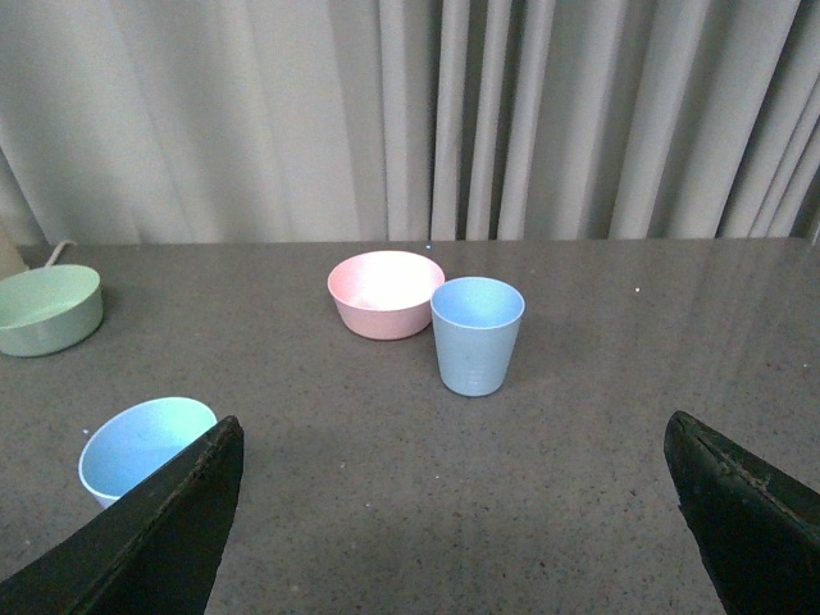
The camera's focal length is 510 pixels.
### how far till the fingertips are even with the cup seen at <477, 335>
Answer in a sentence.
The approach depth from the fingertips to the cup seen at <477, 335> is about 257 mm.

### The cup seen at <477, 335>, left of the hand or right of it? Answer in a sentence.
For alignment with the cup seen at <477, 335>, the direction of travel is right.

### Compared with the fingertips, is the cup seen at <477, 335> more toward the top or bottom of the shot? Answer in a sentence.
The cup seen at <477, 335> is closer to the top edge than the fingertips.

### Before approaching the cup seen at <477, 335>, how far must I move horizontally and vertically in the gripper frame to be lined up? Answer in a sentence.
The sideways and vertical offset from the gripper's axis to the cup seen at <477, 335> is 43 mm right and 142 mm down.

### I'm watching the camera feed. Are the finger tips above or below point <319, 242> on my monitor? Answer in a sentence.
In the shot, the finger tips are below point <319, 242>.

